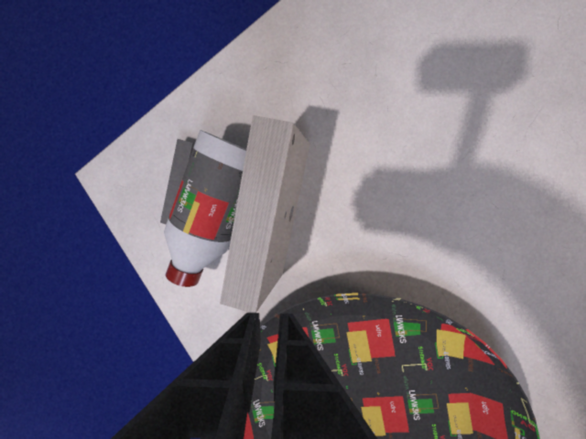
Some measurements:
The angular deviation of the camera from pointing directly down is 13°.
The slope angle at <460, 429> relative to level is 0°.
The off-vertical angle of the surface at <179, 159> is 90°.
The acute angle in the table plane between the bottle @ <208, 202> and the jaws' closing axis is 67°.
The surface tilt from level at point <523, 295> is 0°.
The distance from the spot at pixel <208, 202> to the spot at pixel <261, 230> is 2 inches.
